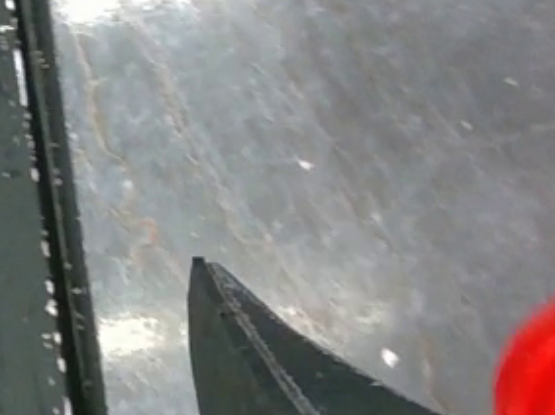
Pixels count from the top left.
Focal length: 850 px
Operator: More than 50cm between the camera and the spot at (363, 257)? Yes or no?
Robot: No.
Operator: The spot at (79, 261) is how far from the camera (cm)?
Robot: 45.6cm.
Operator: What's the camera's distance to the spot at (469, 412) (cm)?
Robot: 41.5cm, roughly.
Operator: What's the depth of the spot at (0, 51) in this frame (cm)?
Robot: Looks like 45.3cm.
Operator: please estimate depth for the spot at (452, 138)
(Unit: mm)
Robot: About 406mm from the camera.
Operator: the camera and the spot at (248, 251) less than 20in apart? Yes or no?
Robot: Yes.
